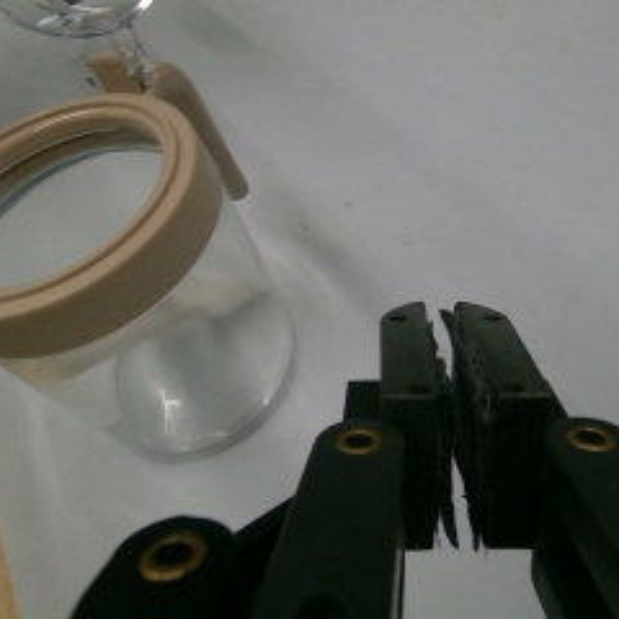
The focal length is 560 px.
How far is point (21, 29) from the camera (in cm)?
39.0
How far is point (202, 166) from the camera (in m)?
0.143
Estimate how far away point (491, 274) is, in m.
0.219
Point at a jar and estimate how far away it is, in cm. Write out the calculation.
Pixel: (174, 346)
Edge pixels: (40, 389), (197, 134)
Apparent size = √((197 - 40)² + (389 - 134)²) = 299 px
Actual size ≈ 8.0 cm
Distance from the camera = focal length · actual size / apparent size = 560 · 8.0 / 299 = 15.0 cm
